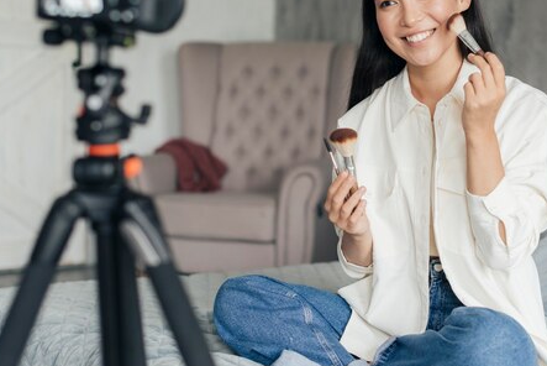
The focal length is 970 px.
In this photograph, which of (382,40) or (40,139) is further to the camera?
(40,139)

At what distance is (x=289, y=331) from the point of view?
1904 millimetres

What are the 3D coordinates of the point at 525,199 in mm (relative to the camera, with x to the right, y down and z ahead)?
(444, 30, 1698)

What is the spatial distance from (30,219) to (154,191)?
31.6 inches

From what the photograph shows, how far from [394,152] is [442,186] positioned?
0.47ft

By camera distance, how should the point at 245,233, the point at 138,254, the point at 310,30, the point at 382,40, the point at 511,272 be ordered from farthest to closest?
the point at 310,30 > the point at 245,233 > the point at 382,40 > the point at 511,272 > the point at 138,254

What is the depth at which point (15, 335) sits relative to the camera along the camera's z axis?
1.10 metres

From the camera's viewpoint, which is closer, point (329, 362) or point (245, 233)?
point (329, 362)

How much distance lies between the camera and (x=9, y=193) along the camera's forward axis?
482 cm

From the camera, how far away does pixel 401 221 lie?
192cm

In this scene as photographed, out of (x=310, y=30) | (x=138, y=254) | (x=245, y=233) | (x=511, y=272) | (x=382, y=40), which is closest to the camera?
(x=138, y=254)

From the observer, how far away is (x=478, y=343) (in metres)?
1.61

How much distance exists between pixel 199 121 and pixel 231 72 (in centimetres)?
30

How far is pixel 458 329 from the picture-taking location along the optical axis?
1.66 meters

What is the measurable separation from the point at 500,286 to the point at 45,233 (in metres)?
0.96

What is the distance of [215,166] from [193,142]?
6.7 inches

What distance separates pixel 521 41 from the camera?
12.3 ft

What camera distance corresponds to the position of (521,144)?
1772 millimetres

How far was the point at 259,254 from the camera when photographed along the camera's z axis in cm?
421

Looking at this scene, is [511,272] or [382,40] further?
[382,40]

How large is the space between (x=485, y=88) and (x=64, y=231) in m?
0.83

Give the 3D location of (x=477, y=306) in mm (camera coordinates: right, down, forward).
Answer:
(372, 224, 1764)

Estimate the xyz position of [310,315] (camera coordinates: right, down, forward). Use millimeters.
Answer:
(74, 266, 1949)
